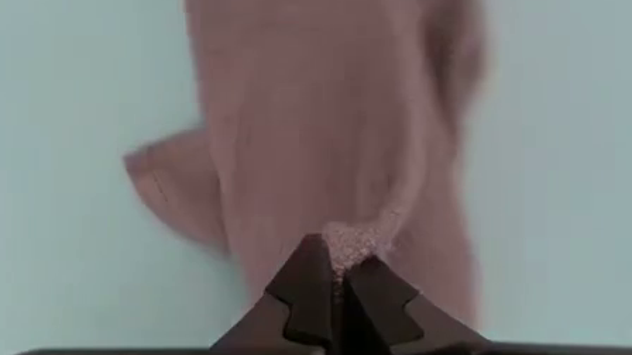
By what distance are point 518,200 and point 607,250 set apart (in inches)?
2.20

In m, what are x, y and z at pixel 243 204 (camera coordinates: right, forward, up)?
(-0.043, 0.263, -0.016)

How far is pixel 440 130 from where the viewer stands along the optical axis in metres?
0.278

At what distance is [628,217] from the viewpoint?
0.280 metres

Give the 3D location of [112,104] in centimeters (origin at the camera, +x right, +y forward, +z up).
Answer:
(-13.2, 28.5, 4.7)

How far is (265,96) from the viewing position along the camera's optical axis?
10.64 inches

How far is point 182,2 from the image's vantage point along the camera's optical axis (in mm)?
301

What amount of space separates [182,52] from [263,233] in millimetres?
132

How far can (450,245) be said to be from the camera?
10.54 inches

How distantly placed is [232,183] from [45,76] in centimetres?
14.9

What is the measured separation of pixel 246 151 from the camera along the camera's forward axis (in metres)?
0.268

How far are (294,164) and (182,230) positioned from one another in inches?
3.08

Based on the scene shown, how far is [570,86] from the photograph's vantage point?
0.295m

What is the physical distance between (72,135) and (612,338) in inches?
13.44

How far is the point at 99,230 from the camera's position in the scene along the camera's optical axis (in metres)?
0.269

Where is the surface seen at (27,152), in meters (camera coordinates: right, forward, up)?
(-0.186, 0.277, 0.016)

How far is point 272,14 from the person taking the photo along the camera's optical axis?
276mm

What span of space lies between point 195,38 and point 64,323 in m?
0.192
